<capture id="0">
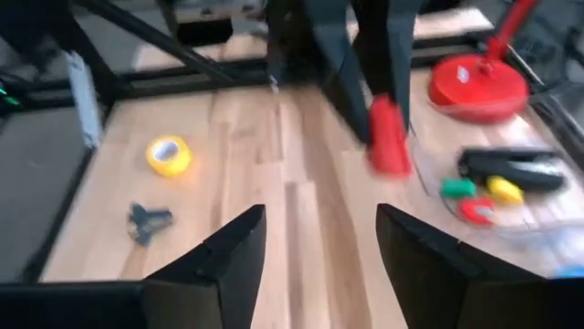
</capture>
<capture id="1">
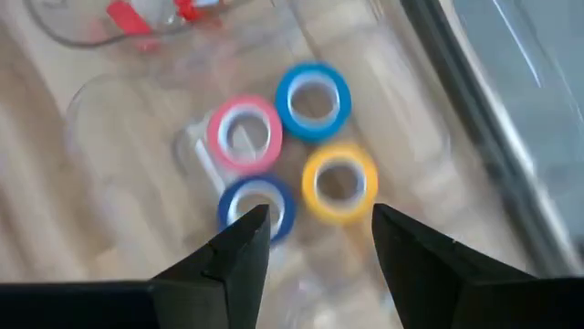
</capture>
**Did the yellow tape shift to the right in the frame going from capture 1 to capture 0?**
No.

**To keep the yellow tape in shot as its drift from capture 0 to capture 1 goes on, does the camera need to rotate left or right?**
Right.

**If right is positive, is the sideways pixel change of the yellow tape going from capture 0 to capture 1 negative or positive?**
Positive.

